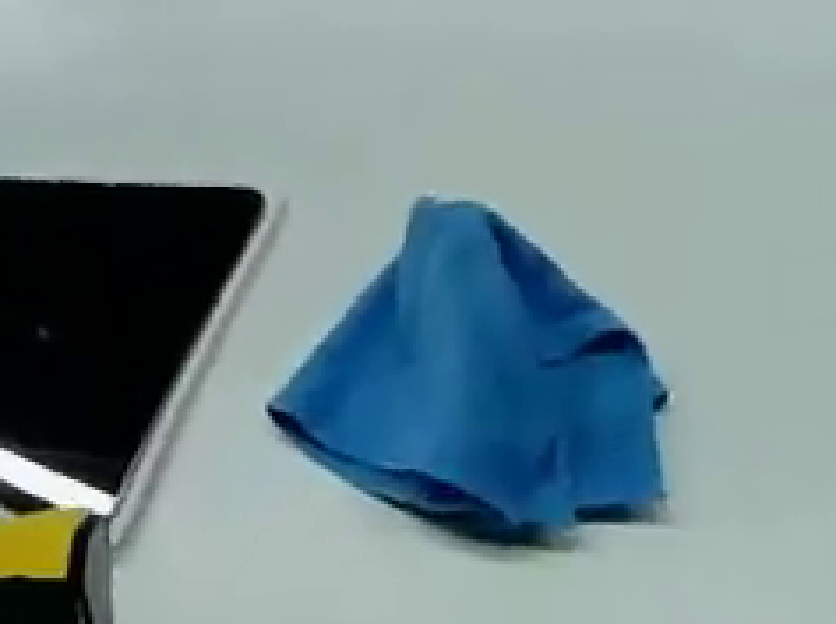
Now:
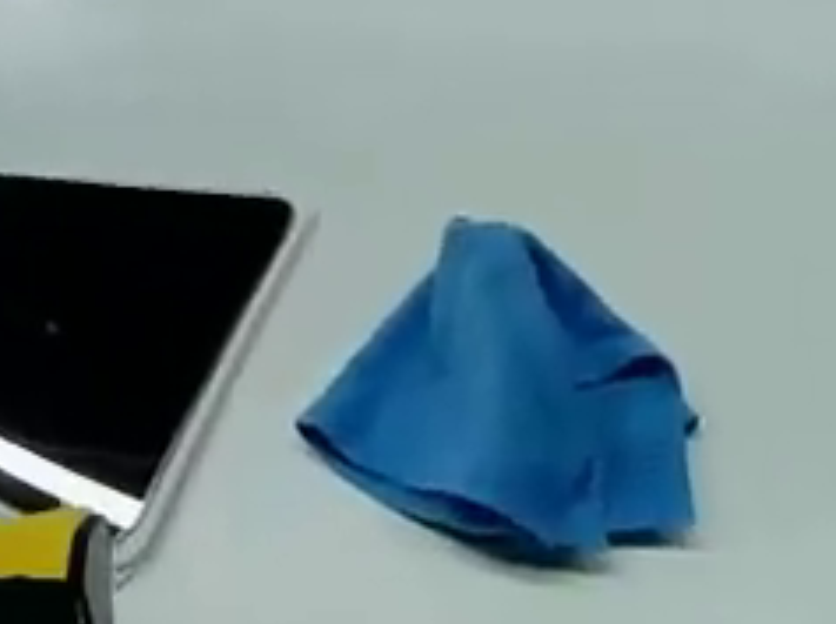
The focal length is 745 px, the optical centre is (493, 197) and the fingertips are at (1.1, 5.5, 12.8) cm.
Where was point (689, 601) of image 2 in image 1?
[660, 578]
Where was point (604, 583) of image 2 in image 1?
[574, 560]
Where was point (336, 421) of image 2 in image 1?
[306, 405]
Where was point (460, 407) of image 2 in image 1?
[423, 389]
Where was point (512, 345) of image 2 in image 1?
[474, 325]
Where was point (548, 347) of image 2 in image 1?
[511, 325]
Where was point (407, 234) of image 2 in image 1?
[375, 218]
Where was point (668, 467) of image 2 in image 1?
[636, 442]
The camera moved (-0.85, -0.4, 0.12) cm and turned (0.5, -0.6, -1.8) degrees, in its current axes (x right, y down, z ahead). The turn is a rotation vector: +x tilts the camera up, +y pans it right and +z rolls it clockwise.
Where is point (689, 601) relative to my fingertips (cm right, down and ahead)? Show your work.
Match in image 1: (660, 578)
Lens distortion: too large to triangulate
Depth by eye ≈ 16.1 cm
Right of the camera ≈ 4.9 cm
Down from the camera ≈ 10.0 cm
From the fingertips = (right, down, depth) - fingertips = (4.9, 10.0, 16.1) - (1.1, 5.5, 12.8) = (3.8, 4.5, 3.3) cm
Between the fingers? no
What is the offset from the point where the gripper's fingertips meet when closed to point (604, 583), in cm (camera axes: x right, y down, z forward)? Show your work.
Match in image 1: (574, 560)
Lens distortion: too large to triangulate
Depth by eye ≈ 16.8 cm
Right of the camera ≈ 2.8 cm
Down from the camera ≈ 9.7 cm
From the fingertips = (right, down, depth) - fingertips = (2.8, 9.7, 16.8) - (1.1, 5.5, 12.8) = (1.7, 4.2, 4.0) cm
Between the fingers? no
